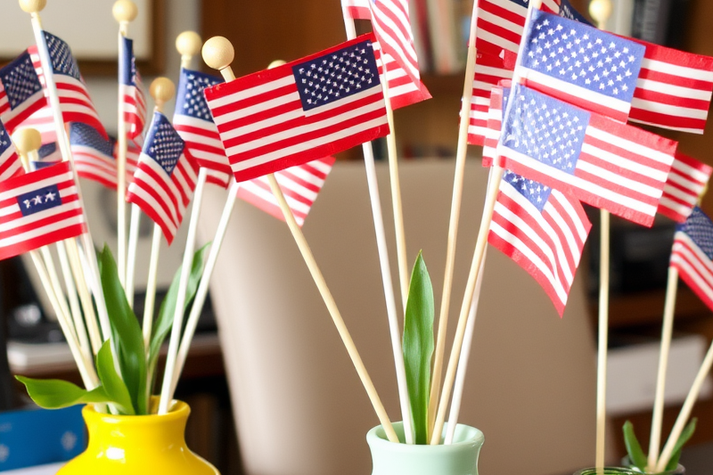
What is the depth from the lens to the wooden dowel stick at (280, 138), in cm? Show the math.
Opposite edges: (369, 37), (385, 430)
Physical span across the line of sight ~ 17.8 cm
Span in pixels = sqrt((385 - 369)**2 + (430 - 37)**2) = 393 px
Focal length ~ 1400 px
Distance from the camera = focal length * physical span / span in pixels = 1400 * 17.8 / 393 = 63.4 cm
